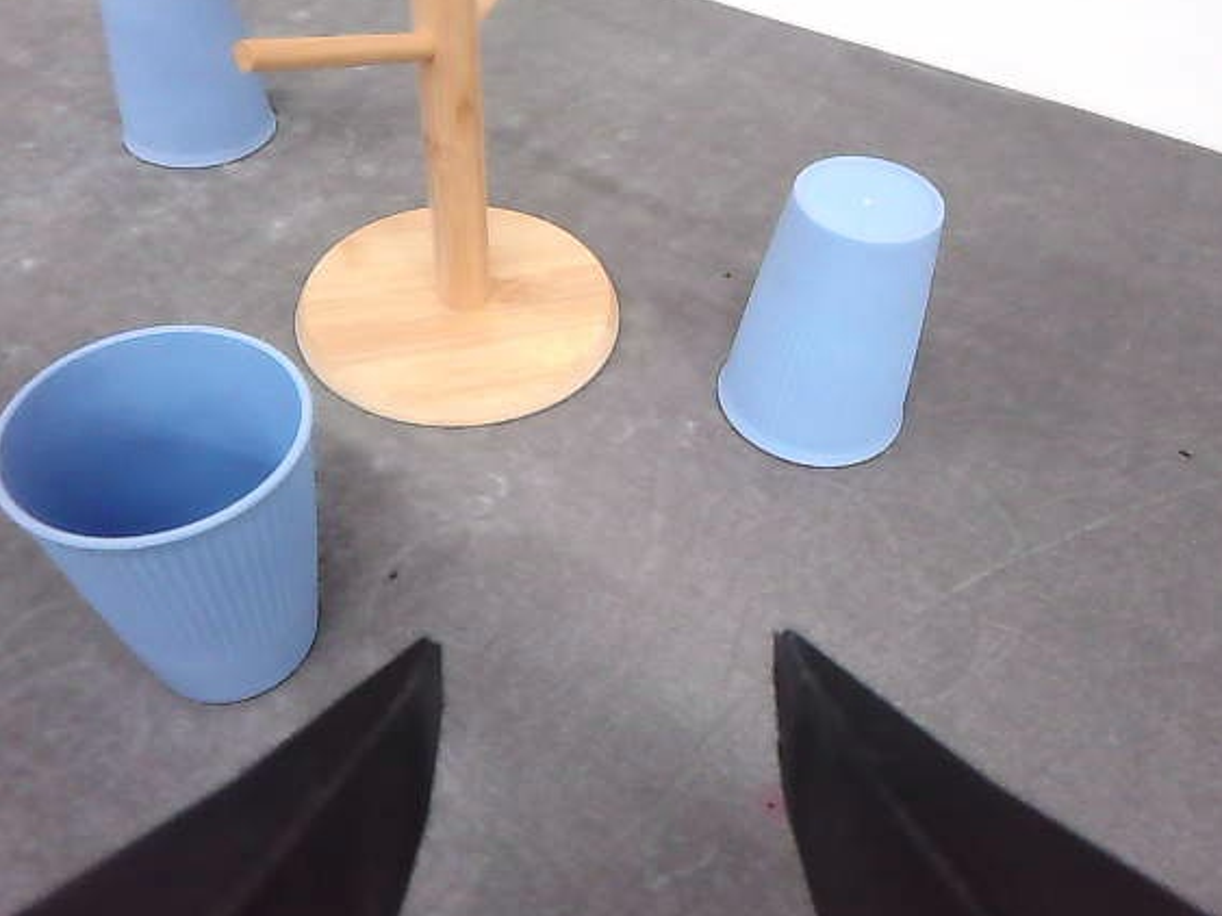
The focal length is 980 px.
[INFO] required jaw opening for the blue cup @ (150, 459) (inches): 4.5
